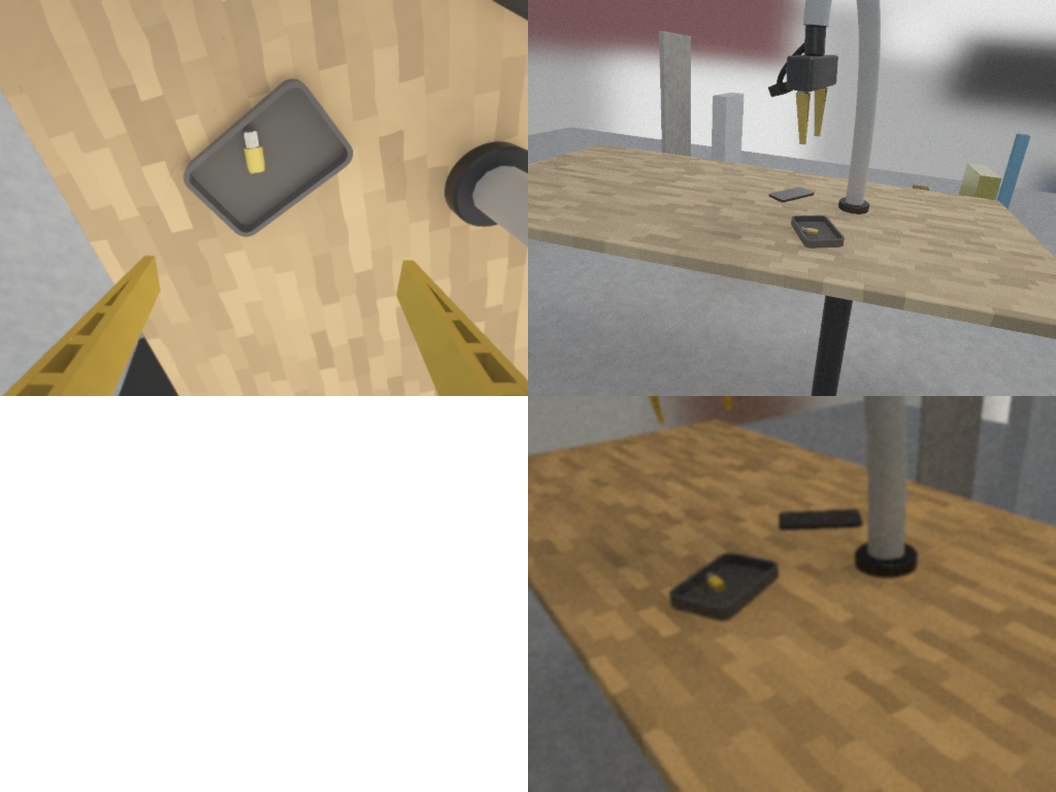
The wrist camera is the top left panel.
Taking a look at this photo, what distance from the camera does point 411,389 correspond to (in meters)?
0.499

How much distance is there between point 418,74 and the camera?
0.301 metres

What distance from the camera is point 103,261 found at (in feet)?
1.242

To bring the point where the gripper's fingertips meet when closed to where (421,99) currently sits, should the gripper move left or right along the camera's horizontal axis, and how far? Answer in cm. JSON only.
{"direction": "right", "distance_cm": 14.3}

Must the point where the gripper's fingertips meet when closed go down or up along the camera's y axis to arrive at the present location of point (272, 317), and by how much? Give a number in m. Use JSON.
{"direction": "down", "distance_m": 0.124}

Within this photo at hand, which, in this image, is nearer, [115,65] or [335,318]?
[115,65]

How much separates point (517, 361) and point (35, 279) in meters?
1.724

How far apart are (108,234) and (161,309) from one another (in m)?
0.116

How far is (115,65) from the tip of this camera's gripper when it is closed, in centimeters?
26.1

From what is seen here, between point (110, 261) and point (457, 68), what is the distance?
0.399 meters

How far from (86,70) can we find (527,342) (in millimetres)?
632

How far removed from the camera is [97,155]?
1.069 feet

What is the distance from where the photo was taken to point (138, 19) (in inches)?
10.90

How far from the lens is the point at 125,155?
0.327 meters

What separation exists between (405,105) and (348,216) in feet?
0.412

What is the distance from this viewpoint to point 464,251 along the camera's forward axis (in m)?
0.390

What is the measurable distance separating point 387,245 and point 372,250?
0.059 feet

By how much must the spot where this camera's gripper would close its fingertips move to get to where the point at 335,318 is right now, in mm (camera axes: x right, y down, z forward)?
(88, 128, 316)

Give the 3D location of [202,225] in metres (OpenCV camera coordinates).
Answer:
(-0.066, 0.029, 0.362)

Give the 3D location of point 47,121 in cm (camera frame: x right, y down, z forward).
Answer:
(-19.3, -6.9, 31.1)

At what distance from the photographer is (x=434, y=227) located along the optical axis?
1.225ft

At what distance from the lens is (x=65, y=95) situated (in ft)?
0.988

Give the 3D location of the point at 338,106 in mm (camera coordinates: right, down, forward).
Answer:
(69, -85, 311)
